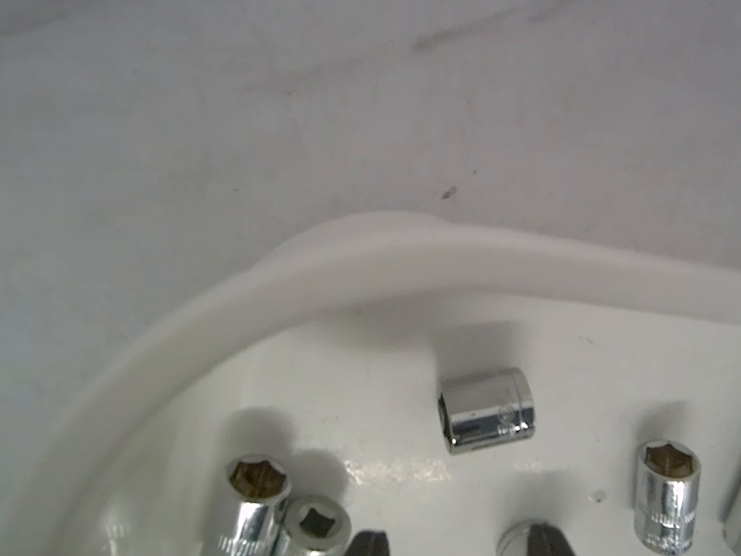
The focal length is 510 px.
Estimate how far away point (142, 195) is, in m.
0.10
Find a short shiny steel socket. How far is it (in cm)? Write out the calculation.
Pixel: (250, 499)
Opposite edges: (208, 516), (276, 536)
Size in the image = √((276 − 208)² + (536 − 516)²) = 71 px
Actual size ≈ 1.6 cm
Depth = focal length × actual size / size in the image = 510 × 1.6 / 71 = 11.5 cm
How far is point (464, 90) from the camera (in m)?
0.11
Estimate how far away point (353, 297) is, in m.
0.12
